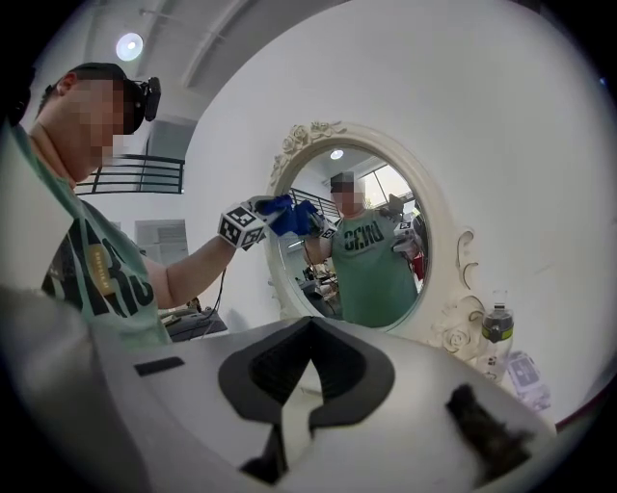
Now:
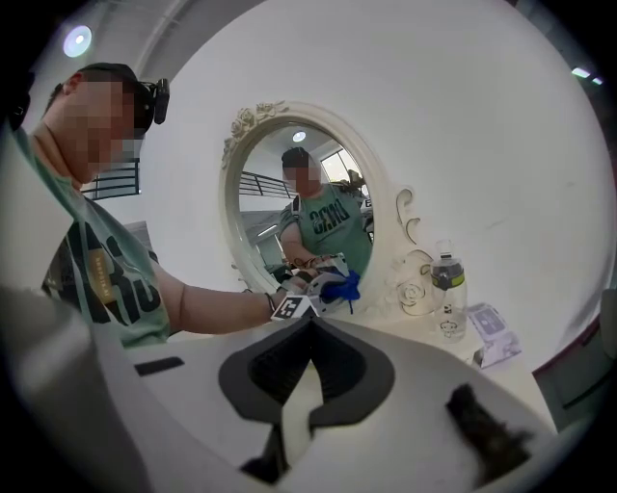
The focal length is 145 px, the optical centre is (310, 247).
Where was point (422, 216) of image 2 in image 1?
[480, 260]
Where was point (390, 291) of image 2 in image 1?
[436, 335]
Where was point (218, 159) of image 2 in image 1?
[267, 175]
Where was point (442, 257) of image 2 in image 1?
[495, 307]
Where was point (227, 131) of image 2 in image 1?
[277, 147]
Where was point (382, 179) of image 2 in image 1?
[444, 217]
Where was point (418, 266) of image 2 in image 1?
[468, 312]
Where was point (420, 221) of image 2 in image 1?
[477, 266]
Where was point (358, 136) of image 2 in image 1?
[421, 167]
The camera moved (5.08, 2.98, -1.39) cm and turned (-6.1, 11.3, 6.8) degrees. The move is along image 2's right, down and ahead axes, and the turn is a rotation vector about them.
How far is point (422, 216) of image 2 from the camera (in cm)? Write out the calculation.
Match in image 1: (480, 260)
Lens distortion: too large to triangulate
Depth by eye ≈ 25.2 cm
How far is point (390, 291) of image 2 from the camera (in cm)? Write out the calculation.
Match in image 1: (436, 335)
Lens distortion: too large to triangulate
Depth by eye ≈ 31.8 cm
